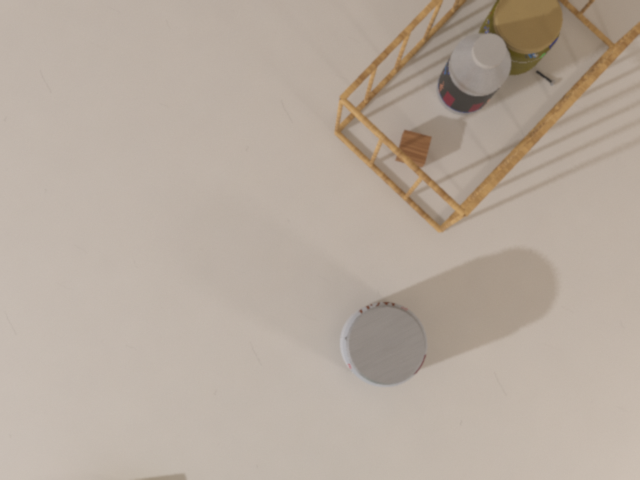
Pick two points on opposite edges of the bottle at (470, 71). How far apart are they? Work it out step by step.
Physical size ≈ 5.3 cm
Endpoints: (450, 58), (497, 89)
Size in the image = sqrt((497 - 450)^2 + (89 - 58)^2) = 56 px
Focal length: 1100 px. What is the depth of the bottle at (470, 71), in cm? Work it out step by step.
Depth = focal length * physical size / size in the image = 1100 * 5.3 / 56 = 104.1 cm
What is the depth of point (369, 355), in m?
1.045
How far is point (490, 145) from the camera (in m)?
1.167
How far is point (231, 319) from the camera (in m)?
1.150
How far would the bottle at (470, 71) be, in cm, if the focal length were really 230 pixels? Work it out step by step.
Depth = focal length * physical size / size in the image = 230 * 5.3 / 56 = 21.8 cm
